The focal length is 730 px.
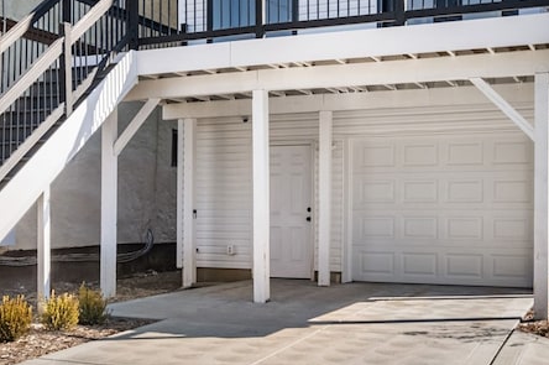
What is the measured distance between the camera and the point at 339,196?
11.8 metres

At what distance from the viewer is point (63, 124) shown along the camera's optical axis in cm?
845

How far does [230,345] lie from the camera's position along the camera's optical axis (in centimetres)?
679

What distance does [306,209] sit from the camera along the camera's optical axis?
12.1m

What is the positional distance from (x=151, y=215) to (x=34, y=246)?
3.49m

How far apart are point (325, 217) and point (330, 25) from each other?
3.27 meters

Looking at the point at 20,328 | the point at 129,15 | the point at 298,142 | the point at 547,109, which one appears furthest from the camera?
the point at 298,142

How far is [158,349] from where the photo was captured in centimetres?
662

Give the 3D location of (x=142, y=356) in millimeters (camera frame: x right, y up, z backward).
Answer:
(-1137, -1506, -6320)

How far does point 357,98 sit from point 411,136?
1.15 m

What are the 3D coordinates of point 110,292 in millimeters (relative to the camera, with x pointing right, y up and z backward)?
(-2255, -1515, -10088)

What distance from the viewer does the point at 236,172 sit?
1243cm

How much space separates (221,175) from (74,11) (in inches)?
150

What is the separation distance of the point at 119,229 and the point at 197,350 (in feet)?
26.0

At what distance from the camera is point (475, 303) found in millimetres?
9306

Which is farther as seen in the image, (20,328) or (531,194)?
(531,194)

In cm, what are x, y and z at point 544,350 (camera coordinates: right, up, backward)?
(241, -150, -653)

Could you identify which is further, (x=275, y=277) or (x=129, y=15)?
(x=275, y=277)

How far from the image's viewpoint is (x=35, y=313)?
856 centimetres

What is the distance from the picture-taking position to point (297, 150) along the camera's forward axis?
12.3m

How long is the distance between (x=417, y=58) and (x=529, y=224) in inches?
135

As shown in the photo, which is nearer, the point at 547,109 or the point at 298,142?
the point at 547,109

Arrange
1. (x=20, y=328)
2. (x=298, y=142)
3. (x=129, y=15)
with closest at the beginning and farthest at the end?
(x=20, y=328), (x=129, y=15), (x=298, y=142)
